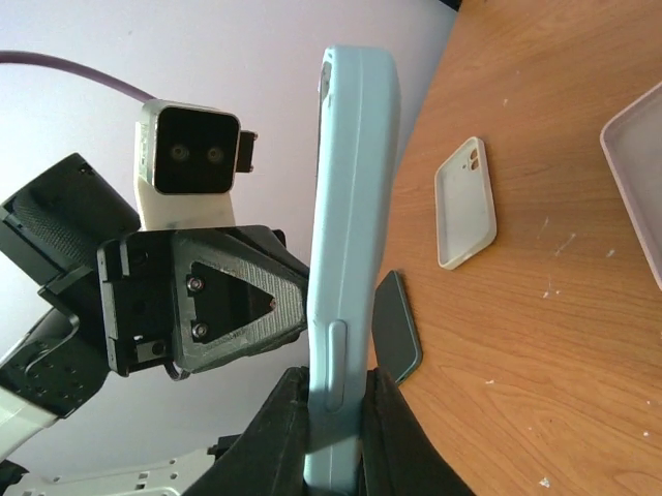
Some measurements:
What depth would a depth sensor at the camera report for the spot at pixel (103, 187)?
[a] 0.387 m [b] 0.245 m [c] 0.155 m
b
Camera distance of the spot at pixel (582, 25)?
[a] 0.376 m [b] 0.764 m
a
Hey, which is nearer the camera, the spot at pixel (444, 322) or the spot at pixel (650, 130)?
[a] the spot at pixel (650, 130) [b] the spot at pixel (444, 322)
a
the depth at the spot at pixel (439, 78)?
[a] 0.641 m [b] 2.969 m [c] 6.393 m [d] 1.379 m
a
Please estimate how far the spot at pixel (650, 130) lies from the spot at pixel (639, 30).
[a] 0.105 m [b] 0.451 m [c] 0.051 m [d] 0.218 m
a
